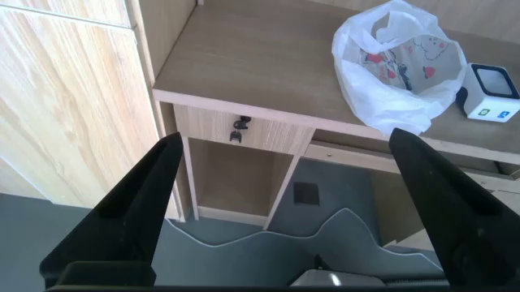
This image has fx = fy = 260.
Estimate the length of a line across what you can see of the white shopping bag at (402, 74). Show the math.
Actual span ≈ 26.5 cm
Endpoints: (354, 15), (437, 116)
Span in the image = sqrt((437 - 354)^2 + (116 - 15)^2) = 131 px
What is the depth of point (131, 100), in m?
0.508
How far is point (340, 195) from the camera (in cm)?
121.9
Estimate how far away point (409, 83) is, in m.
0.605
